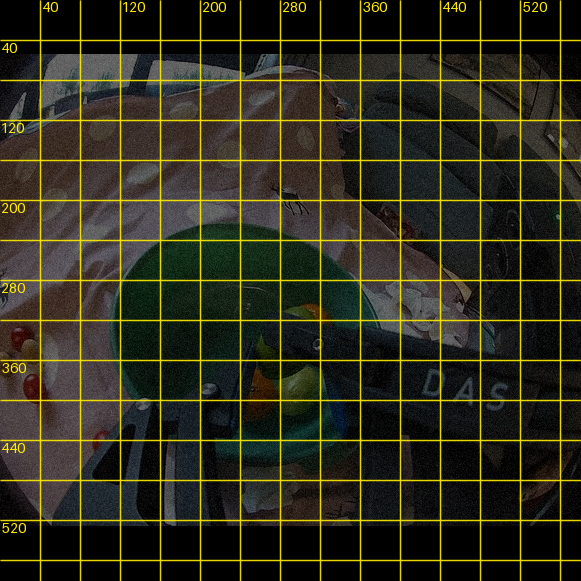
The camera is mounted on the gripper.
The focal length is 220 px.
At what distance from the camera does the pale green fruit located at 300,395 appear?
I'd say 15.8 cm.
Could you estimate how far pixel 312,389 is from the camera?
About 16.5 cm.
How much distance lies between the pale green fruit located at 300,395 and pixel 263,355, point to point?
Straight line: 6.9 cm.
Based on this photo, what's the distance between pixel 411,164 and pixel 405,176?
Close to 6.8 cm.
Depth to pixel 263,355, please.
11.2 cm.
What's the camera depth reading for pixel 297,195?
It's 46.4 cm away.
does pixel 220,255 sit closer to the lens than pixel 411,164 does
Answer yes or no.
Yes
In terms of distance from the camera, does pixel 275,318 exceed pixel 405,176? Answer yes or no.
No
